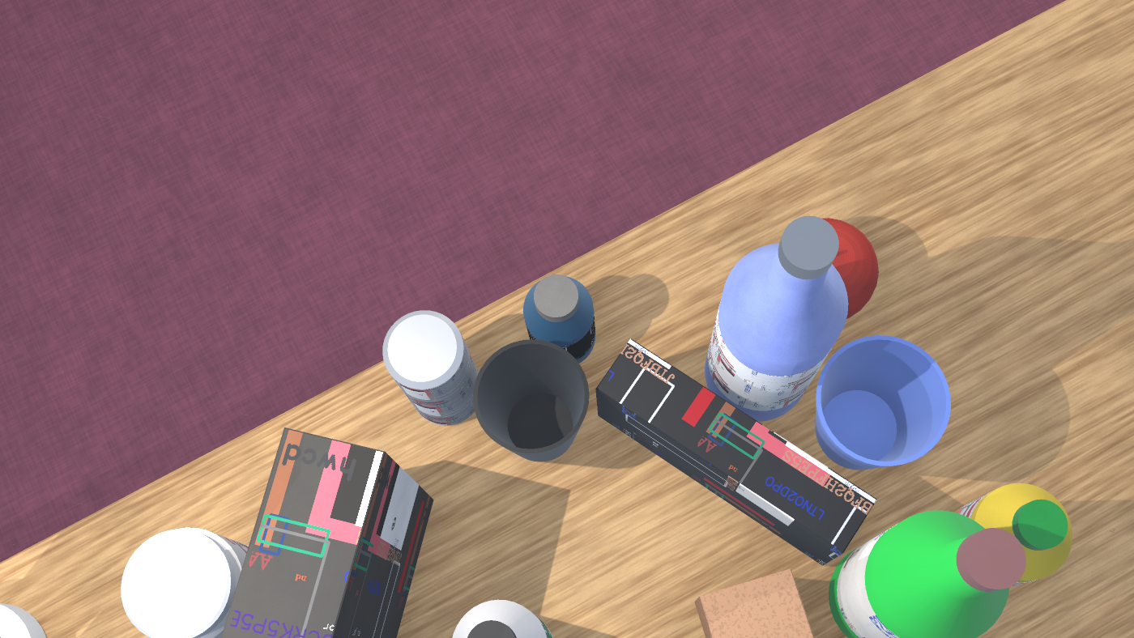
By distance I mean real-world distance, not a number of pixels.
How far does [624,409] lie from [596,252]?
0.552 feet

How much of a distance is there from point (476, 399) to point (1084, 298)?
462 millimetres

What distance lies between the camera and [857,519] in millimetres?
881

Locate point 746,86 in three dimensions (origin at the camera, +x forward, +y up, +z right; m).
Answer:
(1.813, 0.309, 0.238)

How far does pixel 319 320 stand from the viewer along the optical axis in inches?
69.00

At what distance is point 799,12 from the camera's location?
183.8cm

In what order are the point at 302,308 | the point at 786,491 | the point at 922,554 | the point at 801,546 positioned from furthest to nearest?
the point at 302,308
the point at 801,546
the point at 786,491
the point at 922,554

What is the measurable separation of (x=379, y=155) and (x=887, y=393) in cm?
99.4

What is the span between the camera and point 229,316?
1.759 m

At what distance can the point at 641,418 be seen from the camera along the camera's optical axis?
35.61 inches

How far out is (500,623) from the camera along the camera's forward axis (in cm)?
80.3

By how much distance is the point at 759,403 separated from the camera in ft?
3.070

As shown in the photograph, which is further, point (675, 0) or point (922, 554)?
point (675, 0)

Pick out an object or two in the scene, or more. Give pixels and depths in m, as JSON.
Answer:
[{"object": "bottle", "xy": [778, 321], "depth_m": 0.789}, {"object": "cup", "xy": [531, 398], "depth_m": 1.004}]

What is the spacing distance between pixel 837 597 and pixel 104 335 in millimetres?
1154

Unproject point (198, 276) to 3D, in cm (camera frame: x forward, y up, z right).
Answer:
(177.5, 5.5, -47.9)

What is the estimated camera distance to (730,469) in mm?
893

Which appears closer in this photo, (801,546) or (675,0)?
(801,546)
